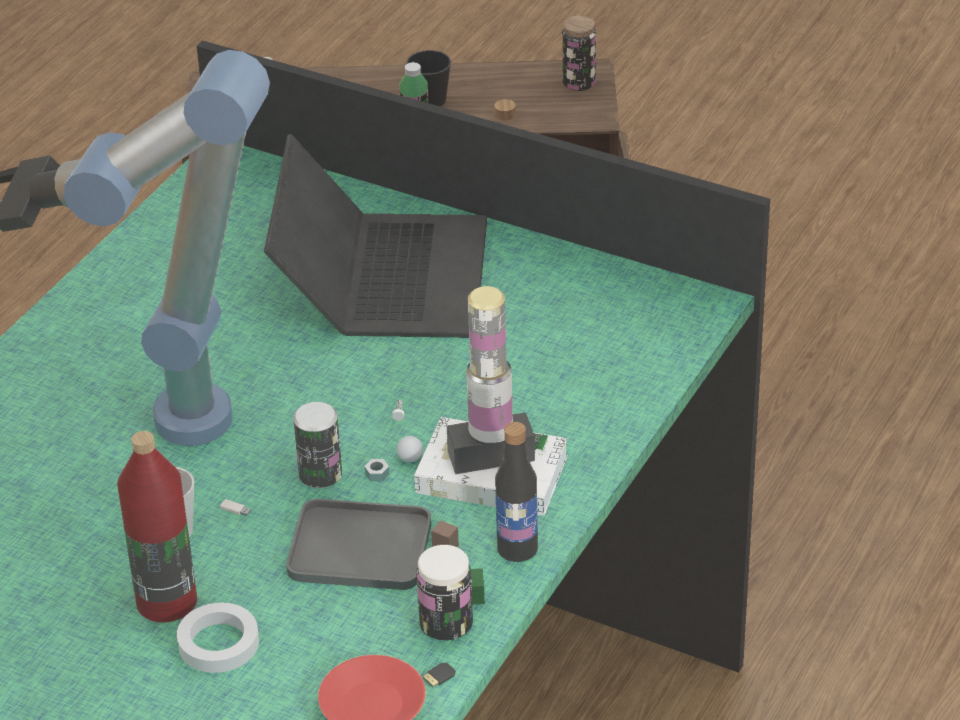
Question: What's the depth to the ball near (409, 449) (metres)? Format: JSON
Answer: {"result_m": 3.81}

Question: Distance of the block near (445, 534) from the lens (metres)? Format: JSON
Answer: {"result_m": 3.65}

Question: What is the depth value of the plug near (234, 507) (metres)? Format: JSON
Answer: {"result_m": 3.75}

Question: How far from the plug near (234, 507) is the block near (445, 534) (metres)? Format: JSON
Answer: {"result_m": 0.33}

